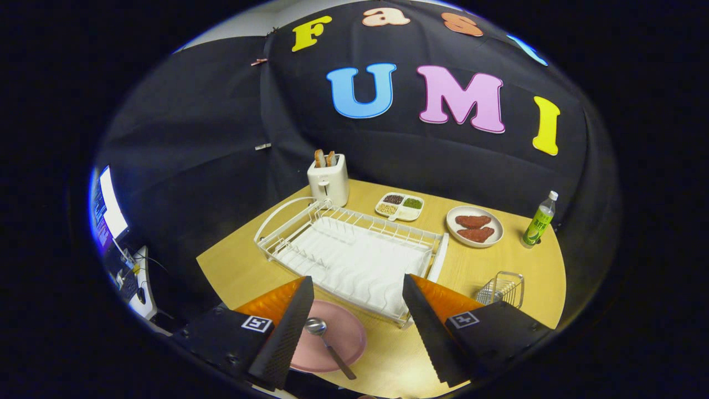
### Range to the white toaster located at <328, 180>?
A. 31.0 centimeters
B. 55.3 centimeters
B

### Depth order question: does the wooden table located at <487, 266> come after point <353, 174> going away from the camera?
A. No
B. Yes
A

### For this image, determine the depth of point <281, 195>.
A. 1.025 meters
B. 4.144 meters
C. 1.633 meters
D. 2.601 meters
A

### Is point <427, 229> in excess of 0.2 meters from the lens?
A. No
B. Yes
B

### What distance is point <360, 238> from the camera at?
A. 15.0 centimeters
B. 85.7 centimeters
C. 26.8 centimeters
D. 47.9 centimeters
D

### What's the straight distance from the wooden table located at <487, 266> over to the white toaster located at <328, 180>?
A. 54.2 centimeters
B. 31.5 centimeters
A

